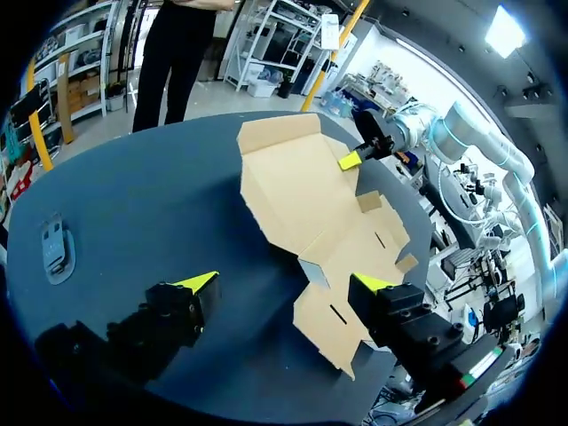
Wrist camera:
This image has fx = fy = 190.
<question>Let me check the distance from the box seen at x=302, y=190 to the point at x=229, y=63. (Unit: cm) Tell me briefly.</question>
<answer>Best guess: 335 cm.</answer>
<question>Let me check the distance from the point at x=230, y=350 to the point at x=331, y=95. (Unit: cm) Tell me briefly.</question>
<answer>Best guess: 400 cm.</answer>
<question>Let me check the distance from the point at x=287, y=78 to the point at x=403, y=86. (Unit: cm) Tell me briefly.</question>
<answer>Best guess: 279 cm.</answer>
